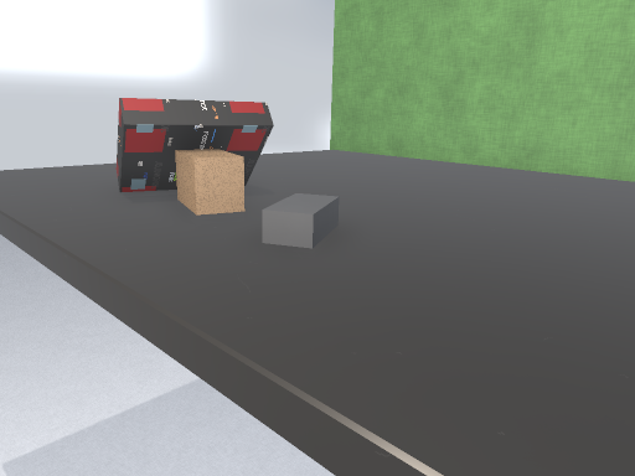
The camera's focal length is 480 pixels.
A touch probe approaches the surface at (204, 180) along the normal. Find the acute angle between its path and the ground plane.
0°
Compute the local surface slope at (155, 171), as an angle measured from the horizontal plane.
40°
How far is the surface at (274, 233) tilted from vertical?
0°
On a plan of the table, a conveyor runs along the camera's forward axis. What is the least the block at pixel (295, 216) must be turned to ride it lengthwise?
16°
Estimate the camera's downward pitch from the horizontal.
15°
